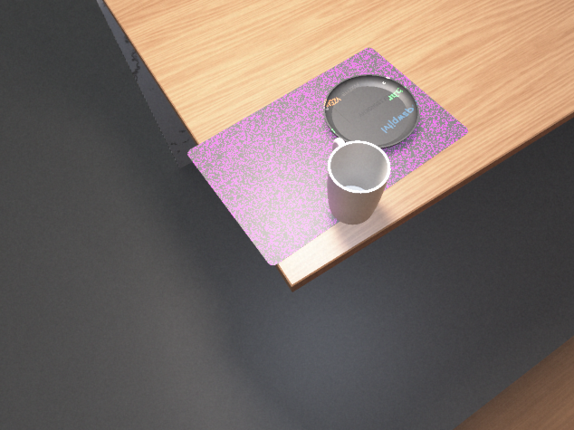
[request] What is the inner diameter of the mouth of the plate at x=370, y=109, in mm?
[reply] 143
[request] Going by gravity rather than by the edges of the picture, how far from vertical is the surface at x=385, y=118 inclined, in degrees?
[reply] 90
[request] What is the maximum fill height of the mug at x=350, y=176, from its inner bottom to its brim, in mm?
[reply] 95
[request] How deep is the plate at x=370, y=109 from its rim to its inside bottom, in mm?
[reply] 12
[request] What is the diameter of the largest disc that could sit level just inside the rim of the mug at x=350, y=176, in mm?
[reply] 70
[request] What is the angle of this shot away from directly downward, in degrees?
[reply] 27
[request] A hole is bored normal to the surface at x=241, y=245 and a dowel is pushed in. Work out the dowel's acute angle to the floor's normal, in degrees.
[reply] 0
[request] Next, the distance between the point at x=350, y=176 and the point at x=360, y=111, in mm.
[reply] 137
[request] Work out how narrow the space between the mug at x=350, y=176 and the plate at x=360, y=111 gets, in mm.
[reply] 44
